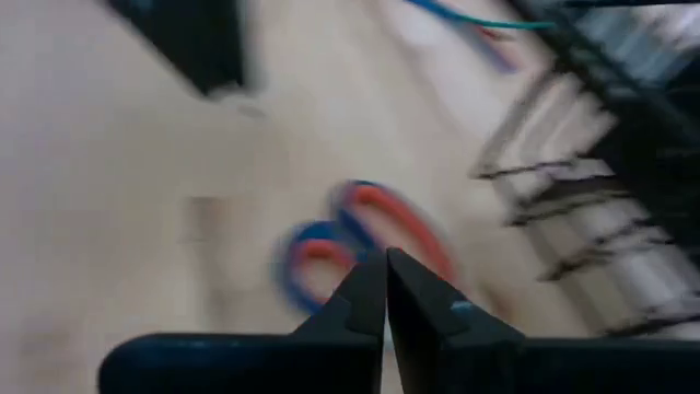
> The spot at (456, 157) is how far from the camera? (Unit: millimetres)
239 mm
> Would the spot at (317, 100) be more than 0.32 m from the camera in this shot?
no
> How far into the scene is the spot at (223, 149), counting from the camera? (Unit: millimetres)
196 mm
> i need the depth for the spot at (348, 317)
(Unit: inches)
2.5 in
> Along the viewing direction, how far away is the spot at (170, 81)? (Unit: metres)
0.216 m
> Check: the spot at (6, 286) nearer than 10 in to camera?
yes
